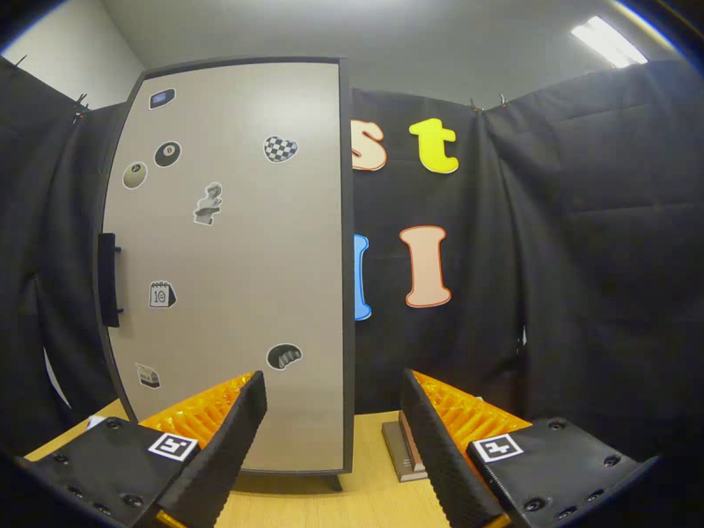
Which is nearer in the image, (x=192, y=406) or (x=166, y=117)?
(x=192, y=406)

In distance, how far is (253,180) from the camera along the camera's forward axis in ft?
1.123

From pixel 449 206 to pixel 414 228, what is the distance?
7.27 inches

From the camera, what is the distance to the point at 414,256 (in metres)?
1.051

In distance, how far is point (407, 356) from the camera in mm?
1084

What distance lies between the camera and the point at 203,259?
1.091 ft

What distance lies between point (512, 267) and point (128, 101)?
3.769 feet

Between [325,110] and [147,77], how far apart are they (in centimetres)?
37.1

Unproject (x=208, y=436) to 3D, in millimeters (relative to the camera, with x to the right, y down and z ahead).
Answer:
(-49, 70, 72)

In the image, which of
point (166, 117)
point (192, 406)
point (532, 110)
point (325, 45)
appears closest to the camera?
point (192, 406)

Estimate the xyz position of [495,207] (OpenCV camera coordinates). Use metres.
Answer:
(0.534, -0.232, 0.924)

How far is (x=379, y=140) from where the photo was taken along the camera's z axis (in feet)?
3.299

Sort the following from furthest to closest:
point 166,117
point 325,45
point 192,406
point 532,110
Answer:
point 325,45 > point 532,110 > point 166,117 > point 192,406

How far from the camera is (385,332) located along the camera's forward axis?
106.9cm

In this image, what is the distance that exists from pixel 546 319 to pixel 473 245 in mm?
424

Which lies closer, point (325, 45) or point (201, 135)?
point (201, 135)

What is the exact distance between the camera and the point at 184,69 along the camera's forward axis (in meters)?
0.313

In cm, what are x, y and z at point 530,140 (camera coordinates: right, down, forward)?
(66.2, -50.2, 78.1)

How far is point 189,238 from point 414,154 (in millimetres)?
955

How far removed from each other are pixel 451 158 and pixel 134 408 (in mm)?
1309

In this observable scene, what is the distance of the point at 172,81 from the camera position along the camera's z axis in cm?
31.1

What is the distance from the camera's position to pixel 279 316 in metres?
0.351

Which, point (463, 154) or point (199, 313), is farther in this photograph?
point (463, 154)
